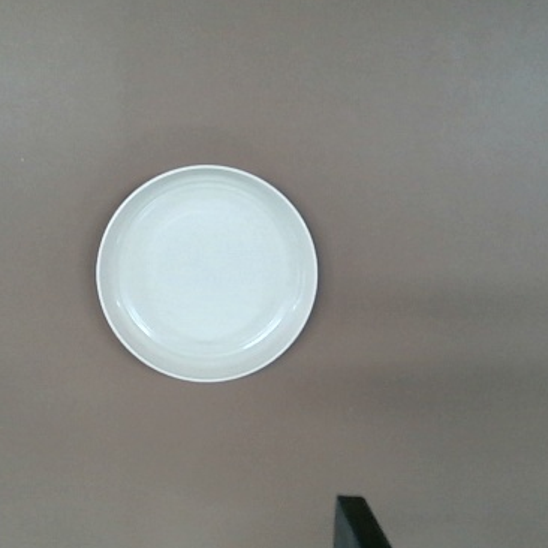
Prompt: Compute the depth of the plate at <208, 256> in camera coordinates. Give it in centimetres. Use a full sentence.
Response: Relative to the camera, the plate at <208, 256> sits at a depth of 53.6 cm.

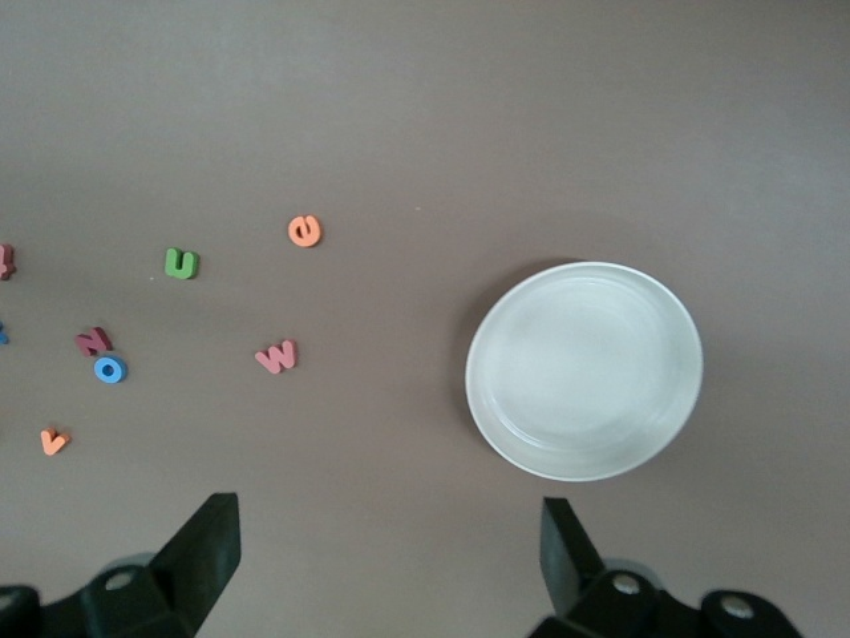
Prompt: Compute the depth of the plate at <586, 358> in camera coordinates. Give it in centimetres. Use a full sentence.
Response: Relative to the camera, the plate at <586, 358> sits at a depth of 45.0 cm.

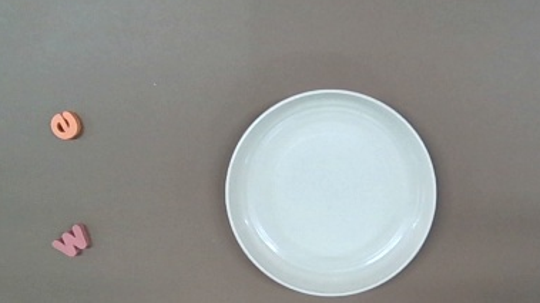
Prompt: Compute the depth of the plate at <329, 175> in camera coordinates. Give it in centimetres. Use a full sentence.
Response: Relative to the camera, the plate at <329, 175> sits at a depth of 53.4 cm.

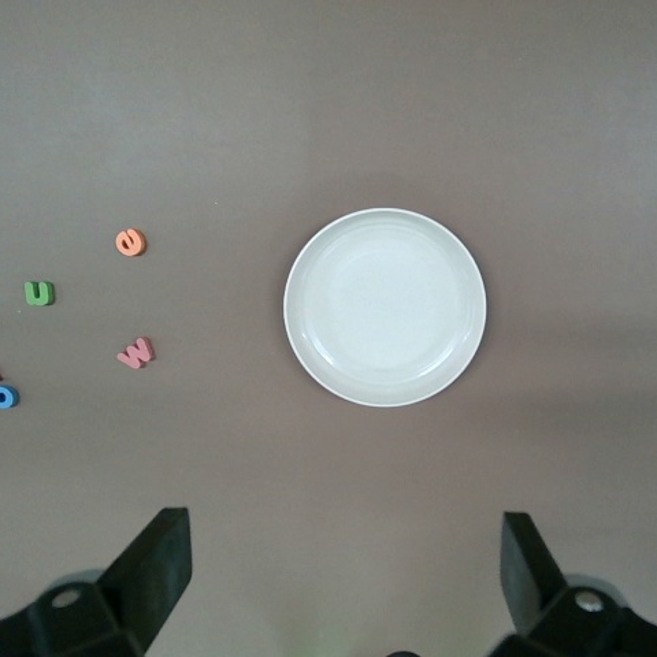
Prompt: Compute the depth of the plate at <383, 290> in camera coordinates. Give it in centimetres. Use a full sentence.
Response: Relative to the camera, the plate at <383, 290> sits at a depth of 53.4 cm.

